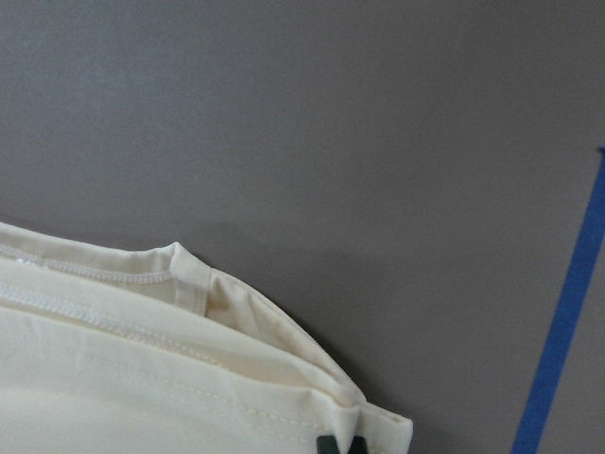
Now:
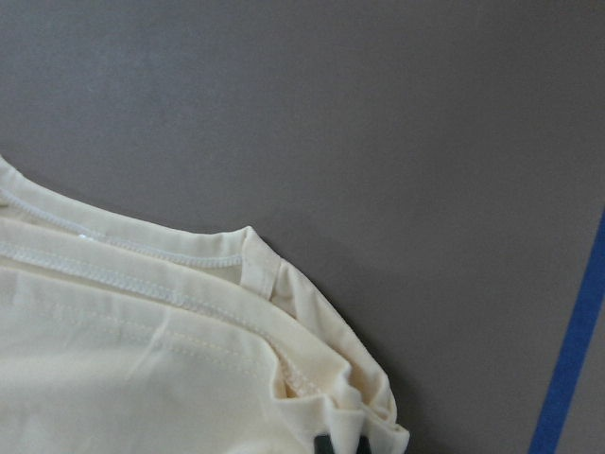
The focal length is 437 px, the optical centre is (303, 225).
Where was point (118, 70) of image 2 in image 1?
[99, 90]
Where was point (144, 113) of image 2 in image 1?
[126, 134]
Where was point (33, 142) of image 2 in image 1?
[14, 165]
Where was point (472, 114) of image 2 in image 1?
[456, 134]
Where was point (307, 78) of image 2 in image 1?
[291, 98]
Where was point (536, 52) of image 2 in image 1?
[519, 70]
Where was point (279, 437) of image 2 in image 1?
out of view
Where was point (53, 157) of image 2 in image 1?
[35, 180]
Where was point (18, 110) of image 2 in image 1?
out of view
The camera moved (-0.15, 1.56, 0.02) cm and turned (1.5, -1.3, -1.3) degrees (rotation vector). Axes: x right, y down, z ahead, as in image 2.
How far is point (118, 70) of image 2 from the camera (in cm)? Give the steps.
Same point in image 1: (99, 90)
Lens distortion: small
With the camera's turn undone = (99, 90) rotated by (-1.5, 1.3, 1.3) degrees = (115, 99)
Parallax in y = 99 - 70 = 29 px
Pixels from centre = 99 - 225 = -126 px
Depth = (focal length * move down - pixels from centre * move ahead) / parallax = (437 * 1.56 - (-126) * 0.02) / 29 = (681.72 - (-2.52)) / 29 = 684.24 / 29 = 23.6 cm
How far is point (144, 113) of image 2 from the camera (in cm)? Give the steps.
Same point in image 1: (126, 134)
Lens distortion: small
With the camera's turn undone = (126, 134) rotated by (-1.5, 1.3, 1.3) degrees = (140, 143)
Parallax in y = 143 - 113 = 30 px
Pixels from centre = 143 - 225 = -82 px
Depth = (focal length * move down - pixels from centre * move ahead) / parallax = (437 * 1.56 - (-82) * 0.02) / 30 = (681.72 - (-1.64)) / 30 = 683.36 / 30 = 22.8 cm
